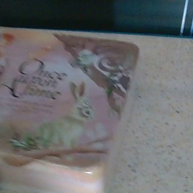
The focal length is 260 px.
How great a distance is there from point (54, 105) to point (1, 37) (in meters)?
0.146

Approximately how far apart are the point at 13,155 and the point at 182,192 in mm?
174

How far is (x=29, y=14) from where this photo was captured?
20.69 inches

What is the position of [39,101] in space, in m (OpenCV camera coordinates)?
(-0.054, 0.005, 0.252)

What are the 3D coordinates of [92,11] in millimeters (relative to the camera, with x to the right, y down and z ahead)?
(-7, -161, 494)

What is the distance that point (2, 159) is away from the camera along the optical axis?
8.54 inches

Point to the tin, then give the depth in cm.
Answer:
(31, 103), 25.2 cm

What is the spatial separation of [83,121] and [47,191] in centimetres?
7.9

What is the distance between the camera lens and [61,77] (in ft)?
0.905

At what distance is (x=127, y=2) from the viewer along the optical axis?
1.535 ft

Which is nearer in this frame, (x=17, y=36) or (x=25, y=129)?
(x=25, y=129)

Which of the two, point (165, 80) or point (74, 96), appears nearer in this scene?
point (74, 96)

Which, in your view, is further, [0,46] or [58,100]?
[0,46]

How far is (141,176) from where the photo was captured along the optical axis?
27.7 cm

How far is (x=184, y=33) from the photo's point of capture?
1.598 feet

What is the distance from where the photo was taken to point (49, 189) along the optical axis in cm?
24.0

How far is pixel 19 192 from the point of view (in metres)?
0.272

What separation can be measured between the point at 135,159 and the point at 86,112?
9.8 cm
